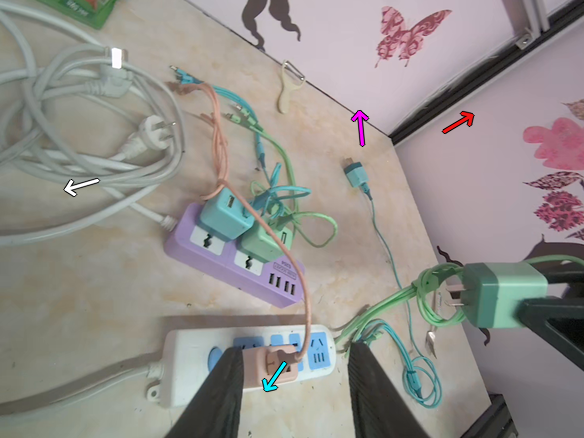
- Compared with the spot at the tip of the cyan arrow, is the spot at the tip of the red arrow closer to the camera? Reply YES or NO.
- NO
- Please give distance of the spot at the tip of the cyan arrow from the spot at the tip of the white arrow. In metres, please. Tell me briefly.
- I'd say 0.259 m.
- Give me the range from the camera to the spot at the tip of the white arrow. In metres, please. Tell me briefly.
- About 0.232 m from the camera.
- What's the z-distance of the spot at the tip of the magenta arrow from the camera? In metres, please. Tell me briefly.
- Estimated at 0.816 m.
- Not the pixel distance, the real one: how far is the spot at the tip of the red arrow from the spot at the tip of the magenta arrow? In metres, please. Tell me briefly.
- I'd say 0.324 m.
